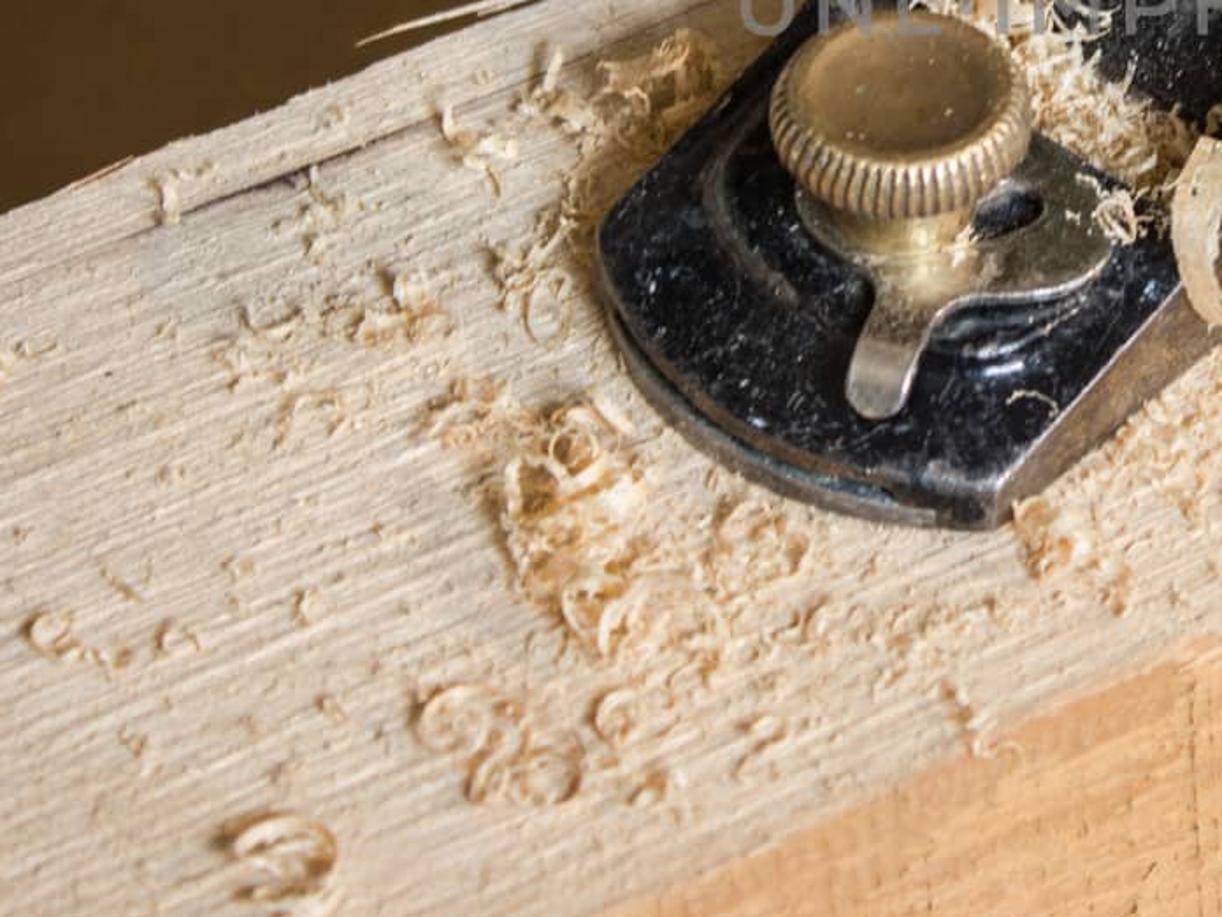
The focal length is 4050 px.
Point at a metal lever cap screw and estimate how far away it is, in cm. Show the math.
Pixel: (899, 127)
Edge pixels: (787, 167), (1026, 85)
Size in the image = √((1026 − 787)² + (167 − 85)²) = 253 px
True size ≈ 2.0 cm
Depth = focal length × true size / size in the image = 4050 × 2.0 / 253 = 32.0 cm
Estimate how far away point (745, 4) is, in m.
0.370
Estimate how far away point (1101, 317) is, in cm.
33.1
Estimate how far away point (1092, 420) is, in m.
0.332
